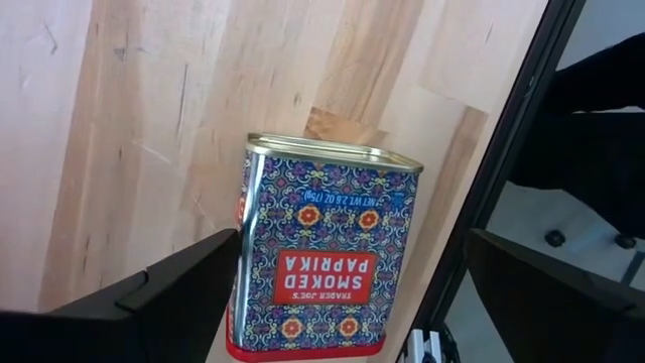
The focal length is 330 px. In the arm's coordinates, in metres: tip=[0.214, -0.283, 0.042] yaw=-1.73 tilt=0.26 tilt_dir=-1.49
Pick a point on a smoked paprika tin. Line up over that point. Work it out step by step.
Smoked paprika tin: pixel (323, 256)
Going straight down, the gripper lands at: (349, 232)
Offset right in the picture ≈ -0.010 m
Offset up in the picture ≈ -0.008 m
Picture right, in the arm's axes = (cos(yaw), sin(yaw)) = (cos(-1.73), sin(-1.73)) = (-0.159, -0.987)
Picture up, in the arm's axes = (-sin(yaw), cos(yaw)) = (0.987, -0.159)
Move = offset right × picture right + offset up × picture up = -0.010 × (-0.159, -0.987) + (-0.008) × (0.987, -0.159) = (-0.006, 0.011) m
Goal = tip + move = (0.214, -0.283) + (-0.006, 0.011) = (0.208, -0.272) m
Distance to move = √((-0.006)² + 0.011²) = 0.013 m
Already lined up (within 0.02 m)? 0.013 < 0.02, so yes
